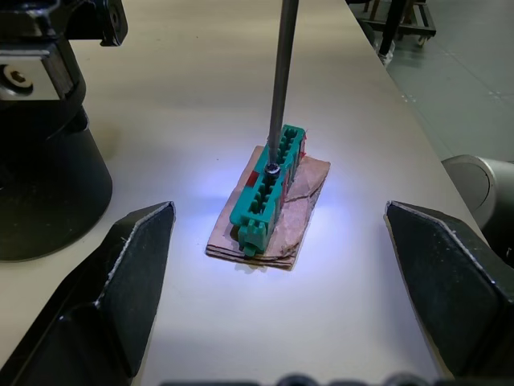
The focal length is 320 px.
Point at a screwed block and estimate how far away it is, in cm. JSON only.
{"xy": [255, 212], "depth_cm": 9.2}
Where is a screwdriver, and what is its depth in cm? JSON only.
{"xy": [274, 169], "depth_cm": 9.5}
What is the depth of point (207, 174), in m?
0.118
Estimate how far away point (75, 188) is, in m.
0.091
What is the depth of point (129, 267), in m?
0.068
